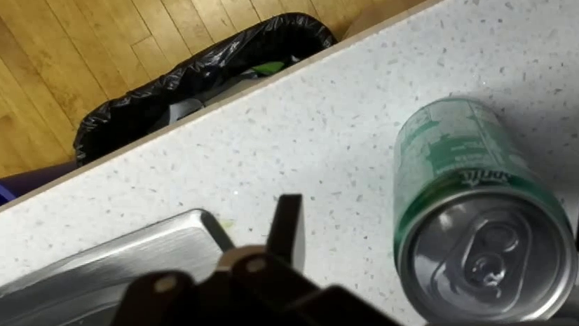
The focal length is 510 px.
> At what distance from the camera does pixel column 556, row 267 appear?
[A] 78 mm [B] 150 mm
[B] 150 mm
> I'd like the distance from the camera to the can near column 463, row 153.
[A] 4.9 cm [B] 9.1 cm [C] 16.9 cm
[C] 16.9 cm
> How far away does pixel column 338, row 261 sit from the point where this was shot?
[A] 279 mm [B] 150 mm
[A] 279 mm
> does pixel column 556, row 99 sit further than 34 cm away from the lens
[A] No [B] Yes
[A] No
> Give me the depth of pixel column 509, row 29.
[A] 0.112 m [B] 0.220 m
[B] 0.220 m
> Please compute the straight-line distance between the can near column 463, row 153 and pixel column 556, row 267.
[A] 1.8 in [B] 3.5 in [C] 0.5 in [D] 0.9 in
[A] 1.8 in
